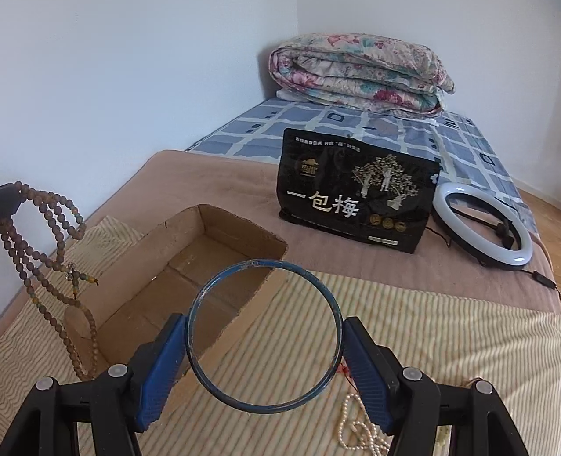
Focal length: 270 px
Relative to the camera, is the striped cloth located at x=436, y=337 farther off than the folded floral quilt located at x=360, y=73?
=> no
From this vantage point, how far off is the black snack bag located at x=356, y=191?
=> 38.3 cm
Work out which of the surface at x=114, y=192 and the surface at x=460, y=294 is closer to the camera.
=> the surface at x=460, y=294
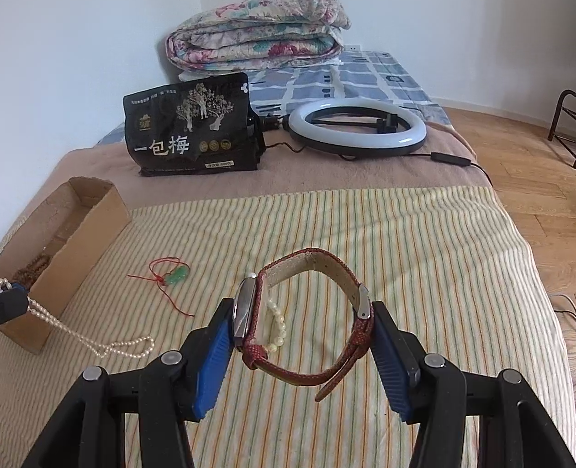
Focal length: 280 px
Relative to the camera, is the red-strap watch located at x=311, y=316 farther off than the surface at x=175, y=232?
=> no
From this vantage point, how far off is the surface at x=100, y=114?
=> 71.4 cm
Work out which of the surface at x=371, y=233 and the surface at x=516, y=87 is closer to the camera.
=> the surface at x=371, y=233
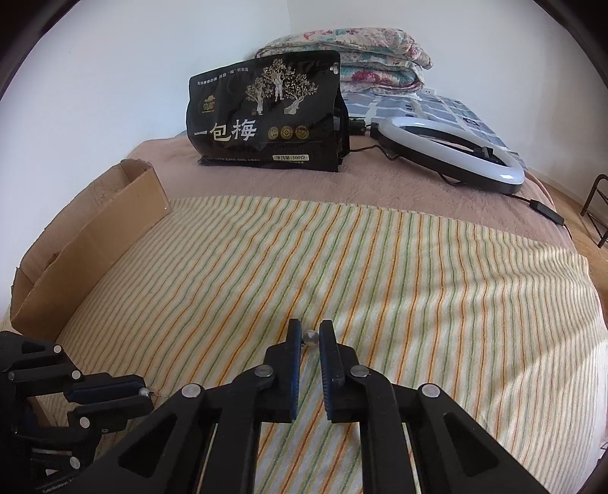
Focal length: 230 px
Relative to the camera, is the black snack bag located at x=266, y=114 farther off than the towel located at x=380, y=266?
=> yes
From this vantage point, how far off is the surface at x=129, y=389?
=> 9.7 cm
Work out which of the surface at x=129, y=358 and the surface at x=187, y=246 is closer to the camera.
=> the surface at x=129, y=358
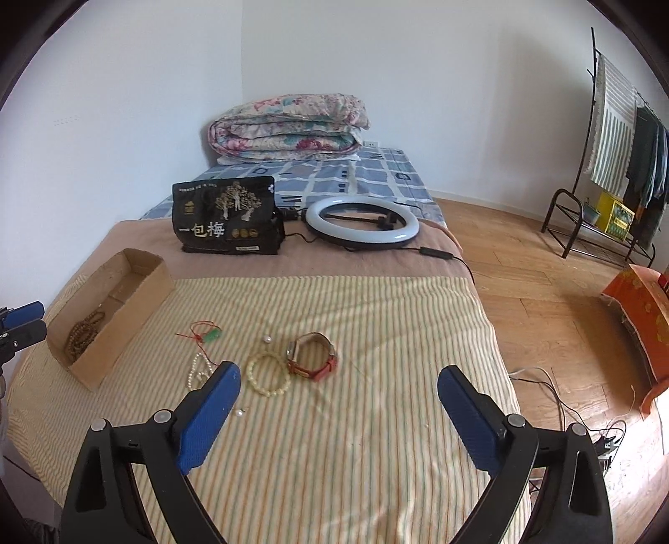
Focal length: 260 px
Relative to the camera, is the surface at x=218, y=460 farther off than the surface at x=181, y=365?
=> no
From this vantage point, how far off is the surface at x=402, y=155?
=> 124.3 cm
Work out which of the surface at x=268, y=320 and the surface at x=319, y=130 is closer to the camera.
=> the surface at x=268, y=320
